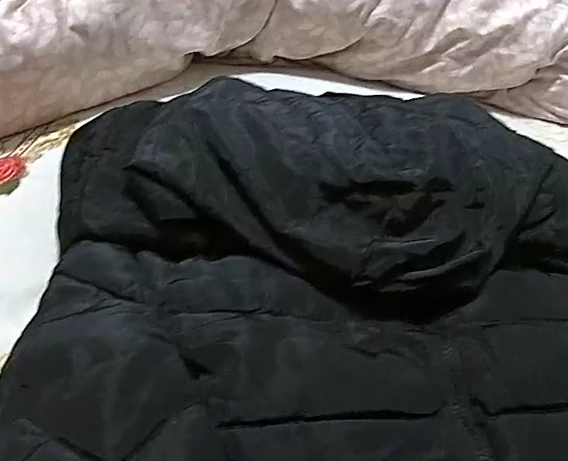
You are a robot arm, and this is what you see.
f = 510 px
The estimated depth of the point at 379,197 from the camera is 325 mm.
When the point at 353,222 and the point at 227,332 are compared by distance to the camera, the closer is the point at 227,332.
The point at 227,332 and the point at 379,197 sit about 132 mm from each other.
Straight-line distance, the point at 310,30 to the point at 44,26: 366 mm.
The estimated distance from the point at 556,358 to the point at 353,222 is 158 mm.
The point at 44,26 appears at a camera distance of 465 mm.
